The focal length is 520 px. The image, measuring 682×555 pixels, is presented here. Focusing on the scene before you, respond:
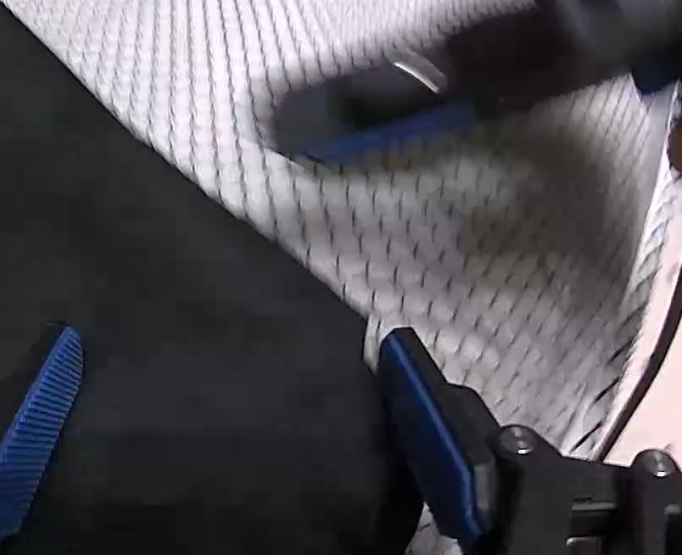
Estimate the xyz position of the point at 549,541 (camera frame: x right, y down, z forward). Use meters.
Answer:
(0.032, 0.038, 0.065)

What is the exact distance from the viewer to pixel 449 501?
8.7 centimetres

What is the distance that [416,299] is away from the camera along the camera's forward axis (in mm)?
167

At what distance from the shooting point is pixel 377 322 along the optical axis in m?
0.16

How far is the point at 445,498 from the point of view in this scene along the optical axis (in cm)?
8.9

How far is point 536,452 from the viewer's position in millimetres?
85

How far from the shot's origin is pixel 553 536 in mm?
65

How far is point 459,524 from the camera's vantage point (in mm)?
81

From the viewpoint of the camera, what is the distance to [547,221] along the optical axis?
197 mm

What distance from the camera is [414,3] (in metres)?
0.30
